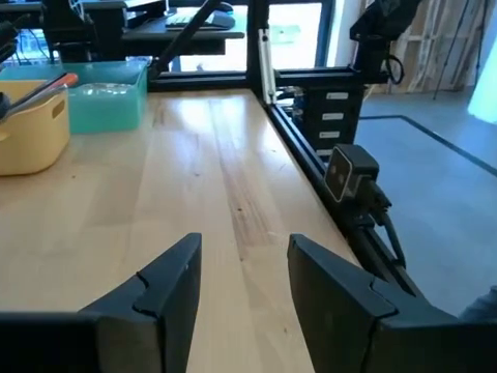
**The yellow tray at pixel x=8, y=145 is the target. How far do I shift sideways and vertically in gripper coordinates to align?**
0.239 meters left, 0.025 meters down

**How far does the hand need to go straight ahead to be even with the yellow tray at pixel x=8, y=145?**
0.271 meters

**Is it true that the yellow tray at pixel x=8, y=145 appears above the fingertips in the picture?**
yes

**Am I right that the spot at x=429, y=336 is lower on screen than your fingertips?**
yes

